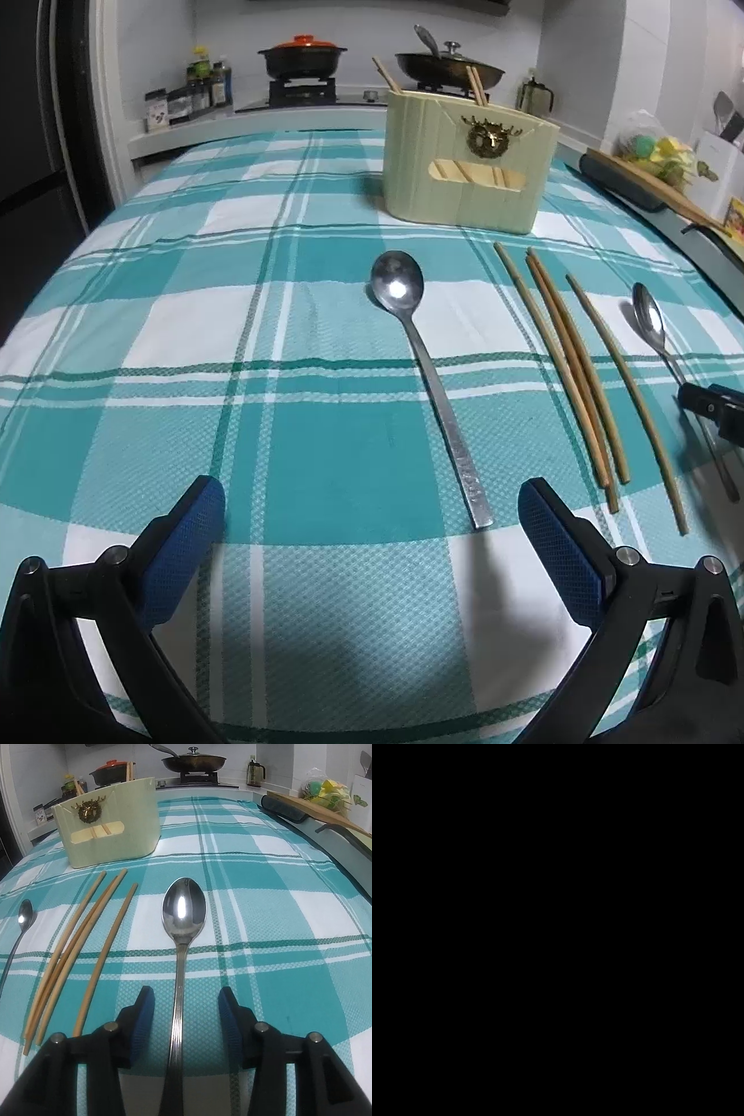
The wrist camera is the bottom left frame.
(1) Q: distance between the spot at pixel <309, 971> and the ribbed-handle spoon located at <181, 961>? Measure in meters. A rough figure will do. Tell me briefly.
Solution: Looks like 0.11 meters.
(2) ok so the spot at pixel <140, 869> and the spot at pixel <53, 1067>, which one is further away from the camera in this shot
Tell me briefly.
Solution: The spot at pixel <140, 869>, it's more distant.
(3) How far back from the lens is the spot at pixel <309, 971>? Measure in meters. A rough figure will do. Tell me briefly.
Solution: Roughly 0.13 meters from the viewpoint.
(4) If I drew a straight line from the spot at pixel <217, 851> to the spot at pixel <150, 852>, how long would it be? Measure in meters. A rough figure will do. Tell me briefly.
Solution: The distance is about 0.11 meters.
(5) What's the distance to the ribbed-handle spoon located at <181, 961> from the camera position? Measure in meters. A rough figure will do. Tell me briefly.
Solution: Looks like 0.14 meters.
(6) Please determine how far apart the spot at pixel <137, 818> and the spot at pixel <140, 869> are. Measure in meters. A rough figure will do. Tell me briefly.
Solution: Approximately 0.08 meters.
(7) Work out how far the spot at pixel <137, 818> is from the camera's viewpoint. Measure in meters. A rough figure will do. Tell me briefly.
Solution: Depth: 0.23 meters.
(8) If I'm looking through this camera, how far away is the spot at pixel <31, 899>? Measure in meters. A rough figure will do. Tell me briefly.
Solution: The depth is 0.23 meters.
